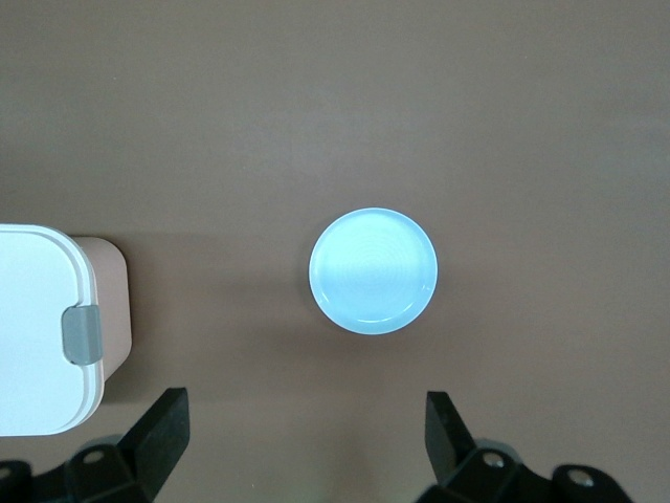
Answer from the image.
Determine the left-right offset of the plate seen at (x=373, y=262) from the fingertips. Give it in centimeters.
right: 6.6 centimeters
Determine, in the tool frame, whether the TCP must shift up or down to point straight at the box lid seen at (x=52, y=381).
down
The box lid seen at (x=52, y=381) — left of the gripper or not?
yes
